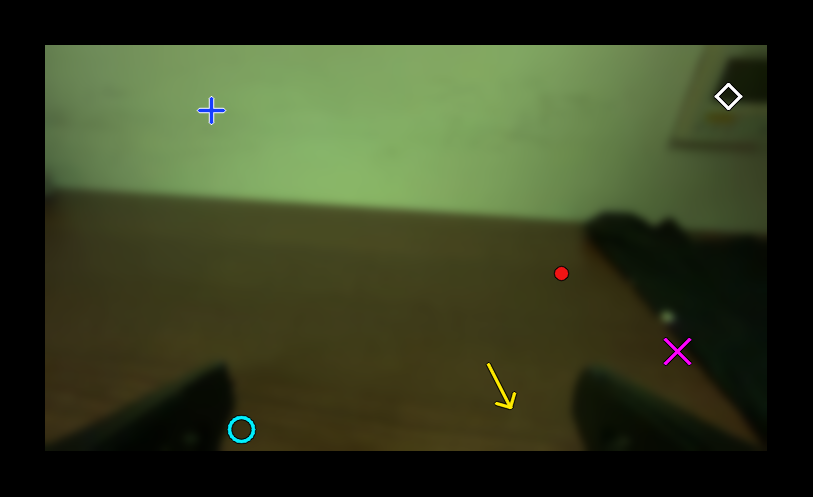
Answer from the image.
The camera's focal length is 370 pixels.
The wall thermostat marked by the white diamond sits 500 millimeters from the camera.
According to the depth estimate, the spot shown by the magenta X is 344 millimeters from the camera.
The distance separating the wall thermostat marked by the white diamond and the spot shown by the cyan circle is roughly 701 millimeters.
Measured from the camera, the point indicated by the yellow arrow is 286 millimeters away.
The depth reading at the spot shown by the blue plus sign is 590 millimeters.
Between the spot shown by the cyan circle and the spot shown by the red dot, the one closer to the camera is the spot shown by the cyan circle.
